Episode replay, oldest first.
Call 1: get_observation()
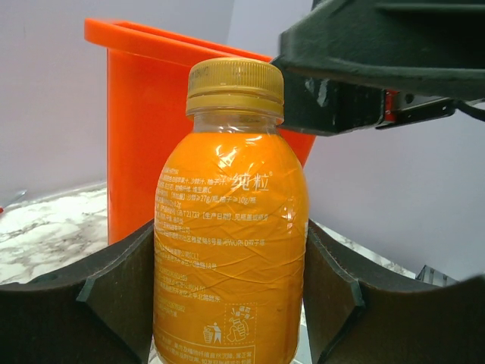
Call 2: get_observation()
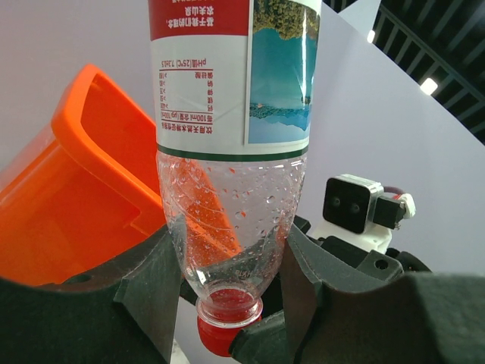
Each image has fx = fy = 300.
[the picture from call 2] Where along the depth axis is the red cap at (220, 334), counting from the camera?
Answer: It's roughly 13.6 cm from the lens.
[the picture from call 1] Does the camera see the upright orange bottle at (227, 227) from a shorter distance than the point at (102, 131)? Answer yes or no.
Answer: Yes
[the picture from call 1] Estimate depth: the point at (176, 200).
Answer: That's 10.0 cm.
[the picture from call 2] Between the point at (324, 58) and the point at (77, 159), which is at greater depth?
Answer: The point at (324, 58) lies farther out.
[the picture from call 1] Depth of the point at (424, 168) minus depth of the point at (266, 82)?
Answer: The point at (424, 168) is 57.4 cm farther back.
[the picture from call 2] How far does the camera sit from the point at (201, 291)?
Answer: It's roughly 12.6 cm from the lens.
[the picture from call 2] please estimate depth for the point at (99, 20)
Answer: The camera is 56.8 cm from the point at (99, 20).
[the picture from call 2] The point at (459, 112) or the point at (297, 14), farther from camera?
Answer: It would be the point at (459, 112).
